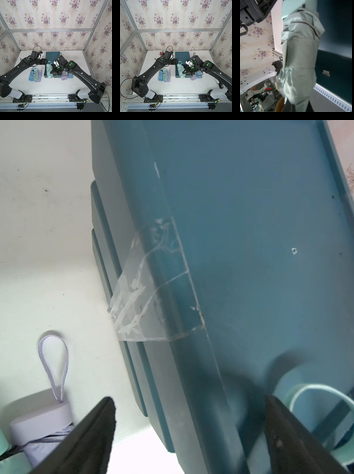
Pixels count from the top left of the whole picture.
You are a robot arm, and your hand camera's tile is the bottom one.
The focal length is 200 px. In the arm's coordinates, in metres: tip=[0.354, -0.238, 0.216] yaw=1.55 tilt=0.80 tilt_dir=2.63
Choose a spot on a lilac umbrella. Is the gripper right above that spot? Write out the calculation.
Lilac umbrella: pixel (44, 423)
Spot straight below the gripper: (193, 406)
Gap right in the image ≈ -0.085 m
Gap up in the image ≈ -0.051 m
Image right, in the arm's axes = (cos(yaw), sin(yaw)) = (cos(1.55), sin(1.55)) = (0.021, 1.000)
Image up, in the arm's axes = (-sin(yaw), cos(yaw)) = (-1.000, 0.021)
Move = gap right × image right + gap up × image up = -0.085 × (0.021, 1.000) + (-0.051) × (-1.000, 0.021) = (0.049, -0.086) m
Target = tip + move = (0.354, -0.238) + (0.049, -0.086) = (0.403, -0.324) m
Distance to move = √(0.049² + (-0.086)²) = 0.099 m
Lined up (within 0.02 m)? 0.099 ≥ 0.02, so no
